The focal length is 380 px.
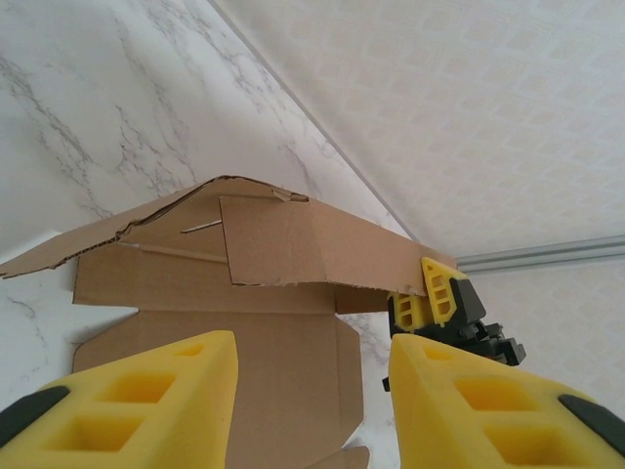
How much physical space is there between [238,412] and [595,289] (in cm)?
70.4

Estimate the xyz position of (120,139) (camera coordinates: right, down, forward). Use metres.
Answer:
(-0.150, -0.074, 0.298)

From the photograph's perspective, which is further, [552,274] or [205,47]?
[552,274]

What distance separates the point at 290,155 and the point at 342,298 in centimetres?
19.1

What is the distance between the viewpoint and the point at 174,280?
313 mm

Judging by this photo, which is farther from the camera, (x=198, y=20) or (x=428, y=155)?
(x=428, y=155)

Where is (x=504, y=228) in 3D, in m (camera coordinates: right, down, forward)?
(0.377, -0.009, 0.741)

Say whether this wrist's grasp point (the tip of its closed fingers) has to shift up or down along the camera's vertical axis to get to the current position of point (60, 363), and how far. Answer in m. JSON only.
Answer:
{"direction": "down", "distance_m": 0.053}

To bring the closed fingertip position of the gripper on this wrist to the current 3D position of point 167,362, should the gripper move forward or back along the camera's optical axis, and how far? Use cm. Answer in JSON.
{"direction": "back", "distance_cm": 2.2}

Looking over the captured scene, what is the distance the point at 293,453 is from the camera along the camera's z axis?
1.271 ft

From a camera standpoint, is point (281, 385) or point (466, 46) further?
point (466, 46)

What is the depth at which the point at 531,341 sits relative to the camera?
729 mm

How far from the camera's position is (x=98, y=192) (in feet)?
0.909

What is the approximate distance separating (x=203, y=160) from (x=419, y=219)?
51.8 centimetres

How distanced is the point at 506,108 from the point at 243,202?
0.445 metres

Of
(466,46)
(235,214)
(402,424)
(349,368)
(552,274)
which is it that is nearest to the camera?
(402,424)

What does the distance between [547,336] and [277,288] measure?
58.8cm

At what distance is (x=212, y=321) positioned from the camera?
336 millimetres

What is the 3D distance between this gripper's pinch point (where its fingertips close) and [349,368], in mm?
428

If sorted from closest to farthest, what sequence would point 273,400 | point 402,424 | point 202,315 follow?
point 402,424
point 202,315
point 273,400

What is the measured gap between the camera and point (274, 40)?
0.468 metres

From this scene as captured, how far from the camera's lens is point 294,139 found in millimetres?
492

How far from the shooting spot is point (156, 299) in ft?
0.978

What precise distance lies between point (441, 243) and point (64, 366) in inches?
29.32

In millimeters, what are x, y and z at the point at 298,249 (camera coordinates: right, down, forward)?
(-6, 8, 193)

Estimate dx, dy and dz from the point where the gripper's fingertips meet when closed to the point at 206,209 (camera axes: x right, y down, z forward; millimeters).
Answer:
(-56, -42, 105)

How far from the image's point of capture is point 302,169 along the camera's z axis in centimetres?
49.4
